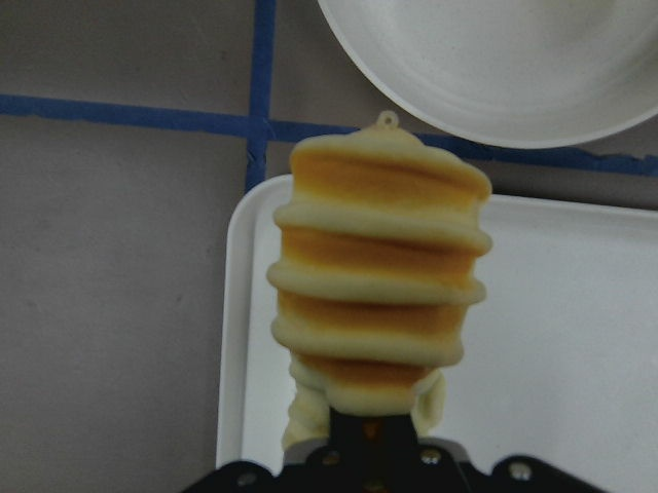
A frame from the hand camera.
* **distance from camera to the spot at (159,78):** 23.3 cm
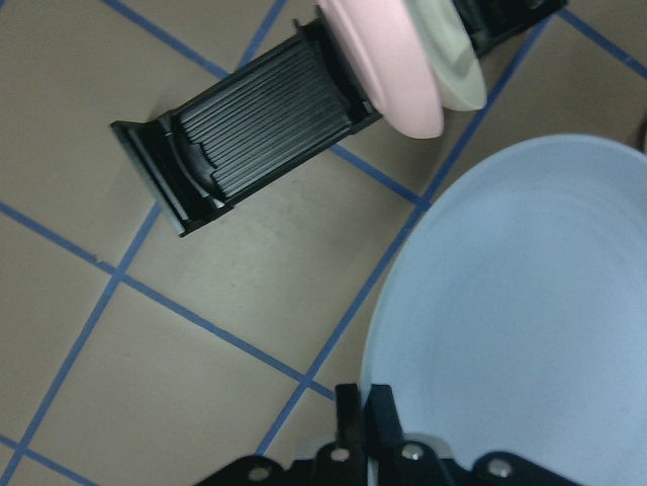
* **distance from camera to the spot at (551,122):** 50.3 cm
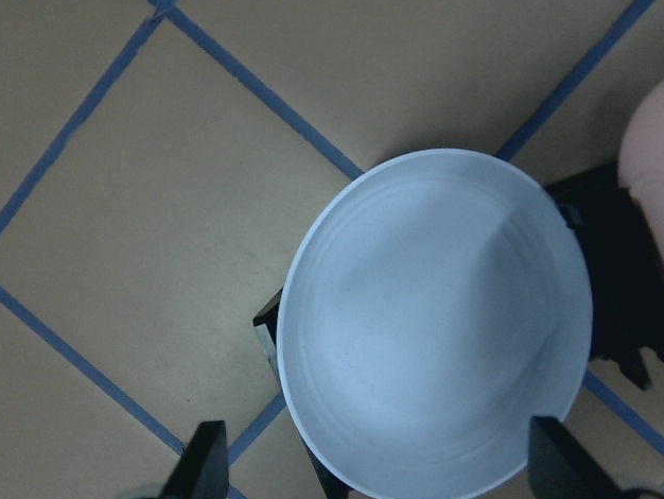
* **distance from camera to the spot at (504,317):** 30.9 cm
